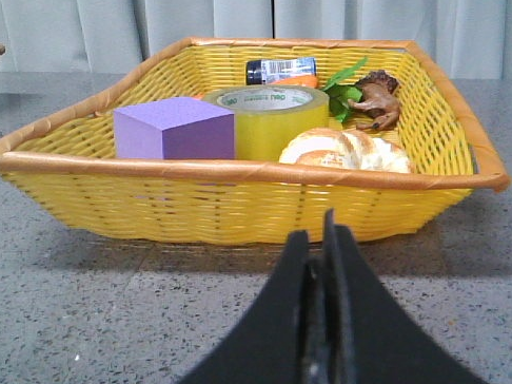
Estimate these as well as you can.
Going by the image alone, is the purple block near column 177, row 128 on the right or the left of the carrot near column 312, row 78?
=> left
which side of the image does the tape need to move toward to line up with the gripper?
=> right
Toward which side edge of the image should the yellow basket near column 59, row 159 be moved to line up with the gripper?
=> right
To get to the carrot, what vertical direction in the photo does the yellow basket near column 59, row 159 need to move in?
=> up
